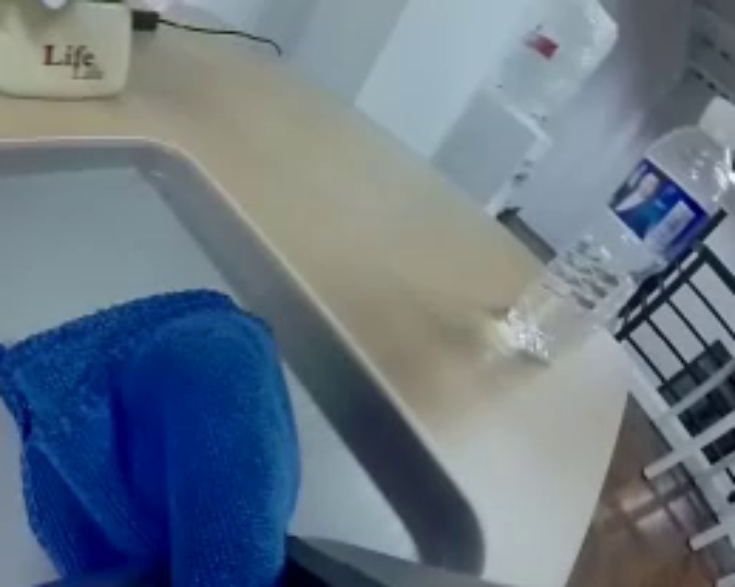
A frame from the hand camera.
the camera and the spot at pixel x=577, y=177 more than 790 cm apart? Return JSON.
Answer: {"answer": false}
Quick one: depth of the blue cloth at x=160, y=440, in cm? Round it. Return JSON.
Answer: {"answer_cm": 9}
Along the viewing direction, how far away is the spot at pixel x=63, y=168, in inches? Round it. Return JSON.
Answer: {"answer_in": 7}
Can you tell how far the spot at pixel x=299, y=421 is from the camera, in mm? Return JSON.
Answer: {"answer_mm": 155}
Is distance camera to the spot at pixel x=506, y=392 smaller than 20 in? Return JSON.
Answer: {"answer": true}
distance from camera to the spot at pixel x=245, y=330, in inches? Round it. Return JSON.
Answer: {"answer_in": 4}
